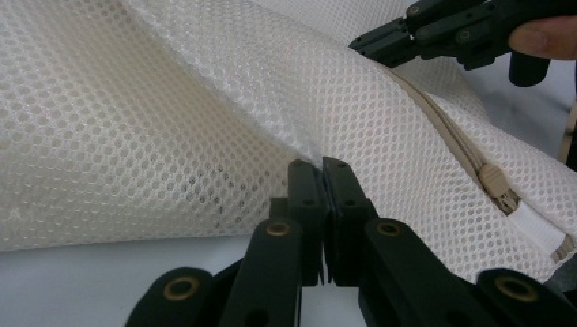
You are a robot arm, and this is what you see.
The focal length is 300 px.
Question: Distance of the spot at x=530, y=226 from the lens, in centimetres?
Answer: 15.7 centimetres

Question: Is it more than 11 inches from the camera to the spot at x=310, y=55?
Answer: no

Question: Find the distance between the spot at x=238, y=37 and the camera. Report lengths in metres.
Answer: 0.143 metres

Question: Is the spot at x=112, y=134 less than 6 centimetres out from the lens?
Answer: no

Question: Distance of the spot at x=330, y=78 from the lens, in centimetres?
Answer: 14.8 centimetres

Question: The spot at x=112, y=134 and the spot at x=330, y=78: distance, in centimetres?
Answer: 10.0 centimetres

